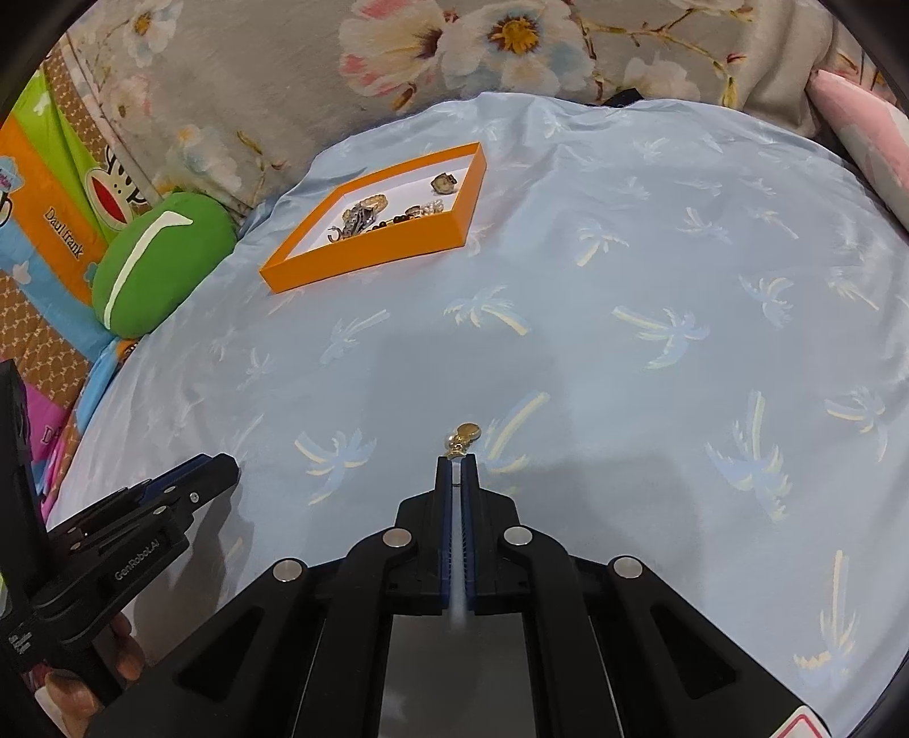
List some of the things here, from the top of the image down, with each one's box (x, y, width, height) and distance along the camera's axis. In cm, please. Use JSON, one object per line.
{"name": "orange box", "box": [260, 142, 226, 151], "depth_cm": 27.4}
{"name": "gold jewelry piece", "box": [431, 173, 26, 22], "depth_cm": 32.2}
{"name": "gold jewelry piece", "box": [446, 423, 35, 36], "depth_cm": 14.1}

